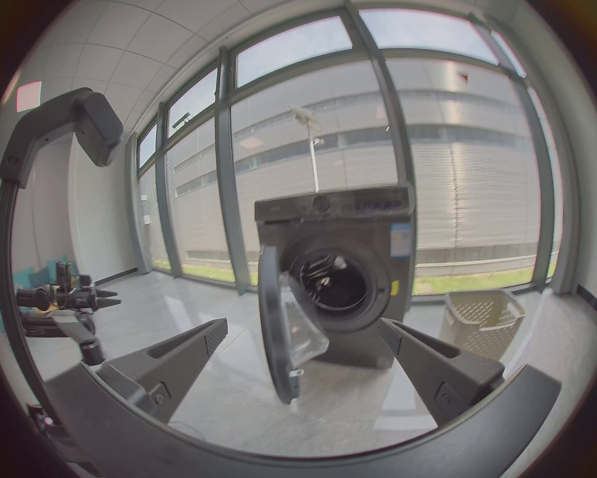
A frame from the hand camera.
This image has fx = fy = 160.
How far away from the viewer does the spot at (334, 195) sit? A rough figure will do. 0.52 m
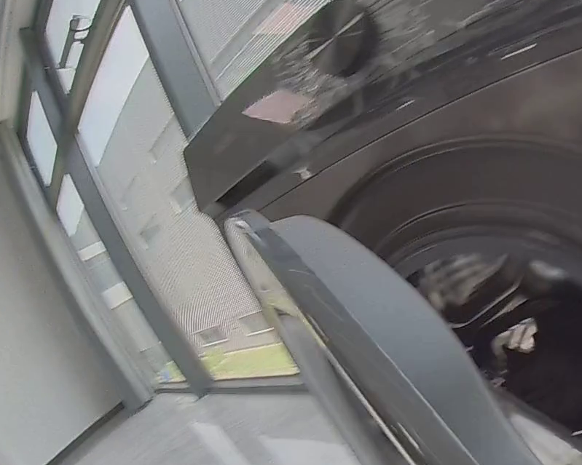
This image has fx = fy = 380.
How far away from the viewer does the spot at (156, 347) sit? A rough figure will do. 3.34 m
